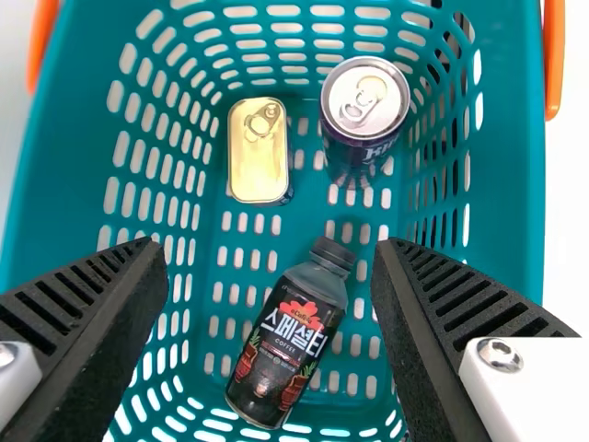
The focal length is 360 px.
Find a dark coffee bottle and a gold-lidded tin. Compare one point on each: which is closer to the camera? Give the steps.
Dark coffee bottle: pixel (290, 342), depth ≈ 29.1 cm
Gold-lidded tin: pixel (259, 152), depth ≈ 33.3 cm
Compare the depths: 29.1 < 33.3
Closer to the camera: dark coffee bottle
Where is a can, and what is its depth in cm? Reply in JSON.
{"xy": [365, 101], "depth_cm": 22.4}
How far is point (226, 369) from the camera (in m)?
0.365
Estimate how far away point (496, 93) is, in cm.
18.7
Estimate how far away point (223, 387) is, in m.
0.359
